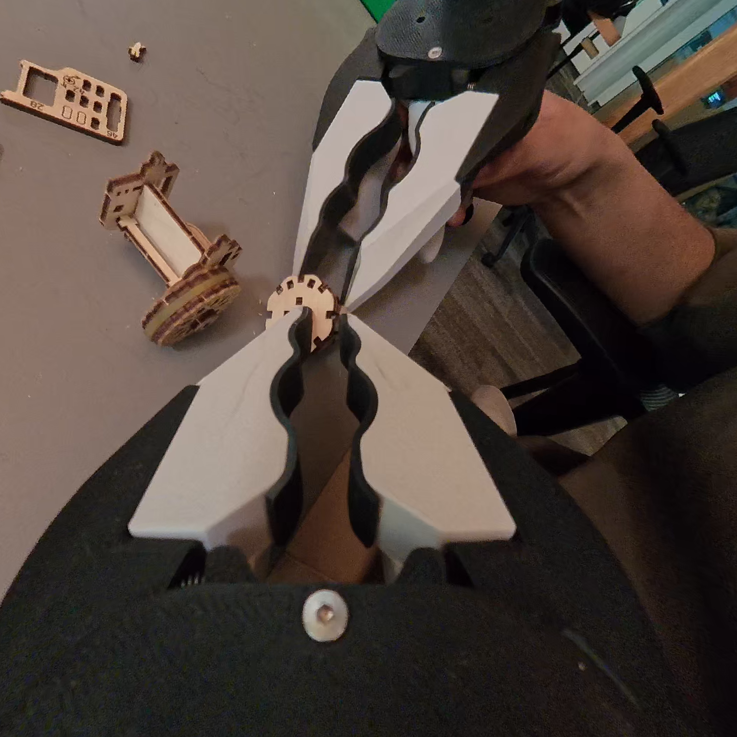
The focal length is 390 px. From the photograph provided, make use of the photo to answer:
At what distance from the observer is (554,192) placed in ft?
0.877

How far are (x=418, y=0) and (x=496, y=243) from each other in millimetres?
2089

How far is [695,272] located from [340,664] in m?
0.378

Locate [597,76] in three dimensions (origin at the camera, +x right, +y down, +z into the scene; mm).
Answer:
(2831, -3683, 4995)

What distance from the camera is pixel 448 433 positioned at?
86mm

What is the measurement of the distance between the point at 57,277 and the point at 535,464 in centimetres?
14.8

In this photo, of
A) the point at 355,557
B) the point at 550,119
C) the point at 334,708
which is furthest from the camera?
the point at 550,119

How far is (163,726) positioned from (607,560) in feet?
0.211

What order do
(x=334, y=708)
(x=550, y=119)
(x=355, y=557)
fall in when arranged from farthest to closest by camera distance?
1. (x=550, y=119)
2. (x=355, y=557)
3. (x=334, y=708)

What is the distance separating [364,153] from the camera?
171 millimetres

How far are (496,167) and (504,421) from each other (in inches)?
8.21

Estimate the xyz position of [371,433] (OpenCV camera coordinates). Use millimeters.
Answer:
(0, 14, 84)

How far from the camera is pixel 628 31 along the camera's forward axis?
4.692 metres

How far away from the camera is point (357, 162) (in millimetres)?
171

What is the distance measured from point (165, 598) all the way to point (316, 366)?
12.9cm

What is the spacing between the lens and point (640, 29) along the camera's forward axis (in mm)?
4628

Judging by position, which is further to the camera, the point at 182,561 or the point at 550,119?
the point at 550,119

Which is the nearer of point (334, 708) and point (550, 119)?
point (334, 708)

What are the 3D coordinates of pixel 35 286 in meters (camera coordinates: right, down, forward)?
(-0.106, -0.026, 0.112)

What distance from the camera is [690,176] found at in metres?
1.542

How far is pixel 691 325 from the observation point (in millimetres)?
313

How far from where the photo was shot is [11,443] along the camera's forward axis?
9.8 cm
